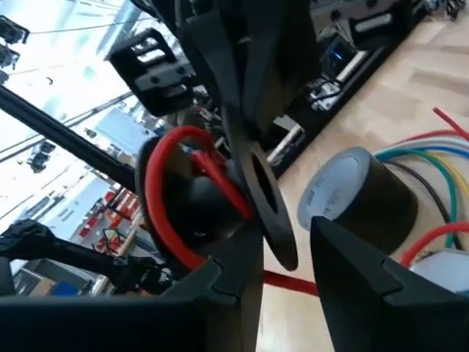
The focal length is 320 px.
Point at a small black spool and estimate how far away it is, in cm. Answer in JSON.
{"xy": [356, 194], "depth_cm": 29.1}
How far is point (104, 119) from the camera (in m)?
4.741
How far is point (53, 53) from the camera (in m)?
3.735
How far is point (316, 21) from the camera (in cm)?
18.0
